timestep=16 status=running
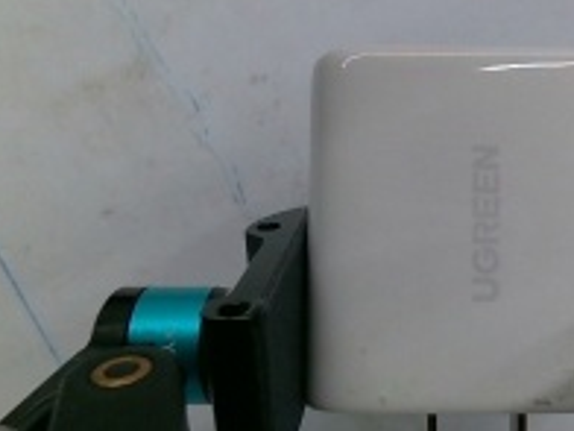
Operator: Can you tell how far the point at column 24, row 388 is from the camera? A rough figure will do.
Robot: Around 150 millimeters
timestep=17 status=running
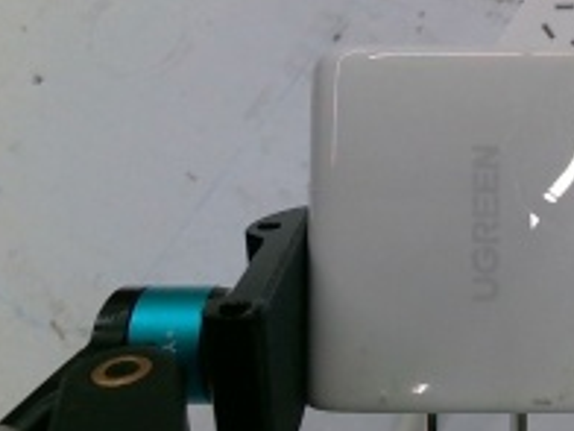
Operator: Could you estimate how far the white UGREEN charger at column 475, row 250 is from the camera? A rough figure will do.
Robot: Around 73 millimeters
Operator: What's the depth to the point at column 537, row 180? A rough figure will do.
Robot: Around 72 millimeters
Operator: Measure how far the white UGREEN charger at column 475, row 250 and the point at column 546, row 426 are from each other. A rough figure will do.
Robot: Around 184 millimeters
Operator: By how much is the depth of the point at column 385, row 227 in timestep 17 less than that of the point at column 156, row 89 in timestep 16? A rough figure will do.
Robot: 86 millimeters
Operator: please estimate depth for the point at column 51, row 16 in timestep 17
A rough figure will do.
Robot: Around 356 millimeters
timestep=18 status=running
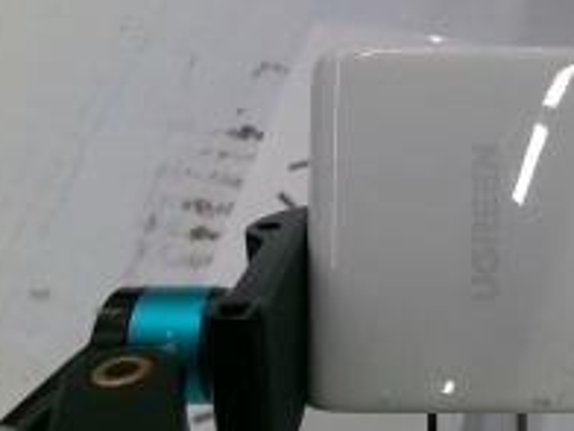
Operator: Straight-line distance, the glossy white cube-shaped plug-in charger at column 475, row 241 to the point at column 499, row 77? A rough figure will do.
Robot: Around 20 millimeters
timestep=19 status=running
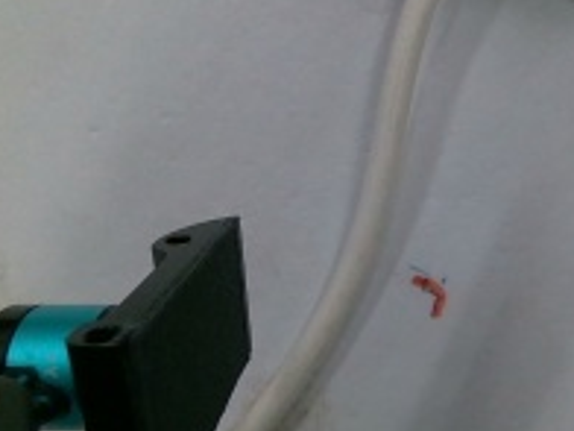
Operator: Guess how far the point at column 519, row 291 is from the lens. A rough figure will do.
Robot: Around 148 millimeters
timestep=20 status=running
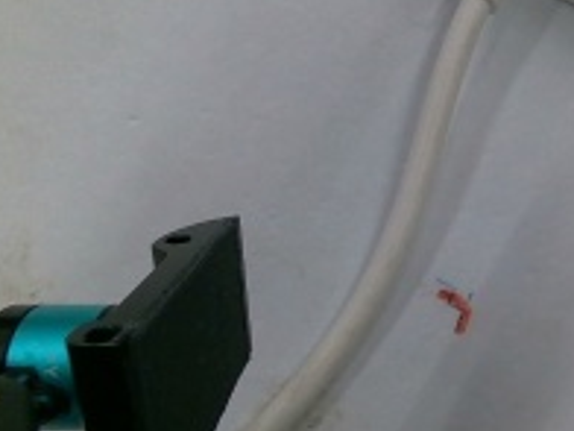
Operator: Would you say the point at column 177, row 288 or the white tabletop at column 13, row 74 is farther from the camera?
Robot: The white tabletop at column 13, row 74
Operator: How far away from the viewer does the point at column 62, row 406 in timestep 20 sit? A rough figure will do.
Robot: Around 82 millimeters
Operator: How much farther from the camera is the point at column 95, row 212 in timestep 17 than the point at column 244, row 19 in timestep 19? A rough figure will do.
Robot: 144 millimeters
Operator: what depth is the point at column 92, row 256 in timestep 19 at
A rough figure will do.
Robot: Around 166 millimeters
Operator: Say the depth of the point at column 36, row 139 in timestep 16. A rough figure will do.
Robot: Around 163 millimeters
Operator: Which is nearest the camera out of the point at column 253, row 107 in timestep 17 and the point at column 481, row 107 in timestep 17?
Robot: The point at column 481, row 107 in timestep 17
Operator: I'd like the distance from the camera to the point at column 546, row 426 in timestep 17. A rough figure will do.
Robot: Around 223 millimeters
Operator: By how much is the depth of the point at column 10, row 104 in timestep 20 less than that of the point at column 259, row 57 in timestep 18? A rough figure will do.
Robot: 105 millimeters
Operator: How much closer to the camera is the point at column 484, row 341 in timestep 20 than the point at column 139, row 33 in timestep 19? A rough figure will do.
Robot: 24 millimeters
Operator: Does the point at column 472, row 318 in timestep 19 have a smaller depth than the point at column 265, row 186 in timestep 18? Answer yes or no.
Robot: Yes
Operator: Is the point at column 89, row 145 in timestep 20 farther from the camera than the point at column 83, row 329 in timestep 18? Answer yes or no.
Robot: No
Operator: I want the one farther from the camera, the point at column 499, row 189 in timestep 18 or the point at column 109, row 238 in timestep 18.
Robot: The point at column 109, row 238 in timestep 18
